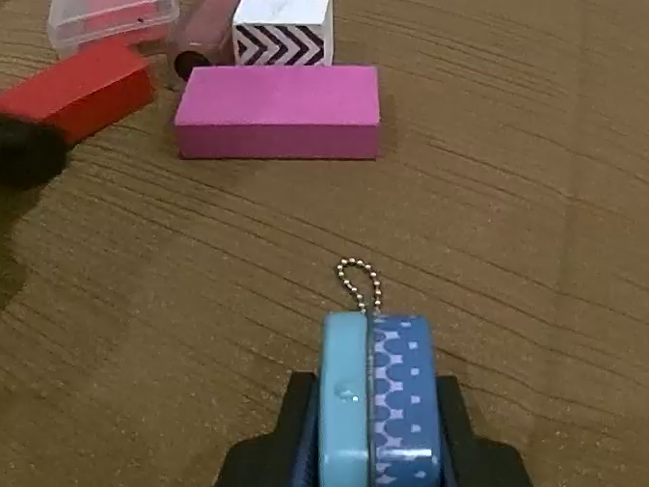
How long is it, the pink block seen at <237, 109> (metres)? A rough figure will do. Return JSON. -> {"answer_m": 0.06}
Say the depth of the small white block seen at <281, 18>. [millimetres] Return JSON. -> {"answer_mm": 179}
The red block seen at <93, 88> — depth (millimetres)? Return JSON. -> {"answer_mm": 176}
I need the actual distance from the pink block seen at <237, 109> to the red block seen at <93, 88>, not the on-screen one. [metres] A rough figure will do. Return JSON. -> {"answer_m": 0.05}
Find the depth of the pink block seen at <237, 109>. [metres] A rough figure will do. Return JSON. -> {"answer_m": 0.17}
